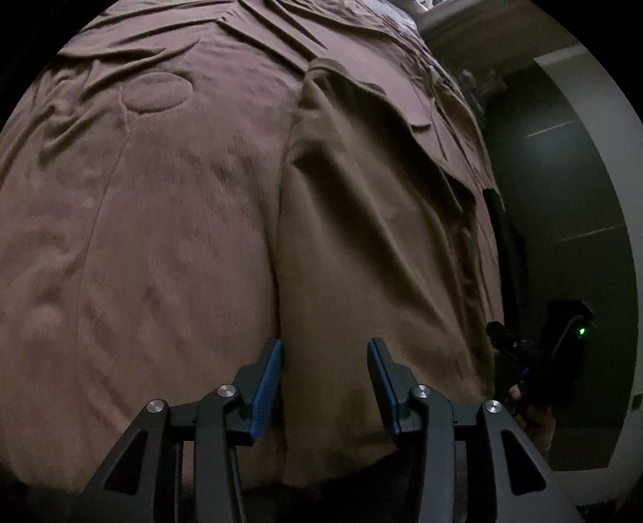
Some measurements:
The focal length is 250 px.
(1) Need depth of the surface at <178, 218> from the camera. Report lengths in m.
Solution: 0.112 meters
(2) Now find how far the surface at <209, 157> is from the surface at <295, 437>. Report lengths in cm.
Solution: 16.9 centimeters
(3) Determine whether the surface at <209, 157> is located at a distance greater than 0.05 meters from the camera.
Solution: Yes
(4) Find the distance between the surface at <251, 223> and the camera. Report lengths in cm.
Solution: 13.6 centimeters
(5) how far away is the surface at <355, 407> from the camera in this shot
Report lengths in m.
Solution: 0.124 meters
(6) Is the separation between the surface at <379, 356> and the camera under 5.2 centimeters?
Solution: No
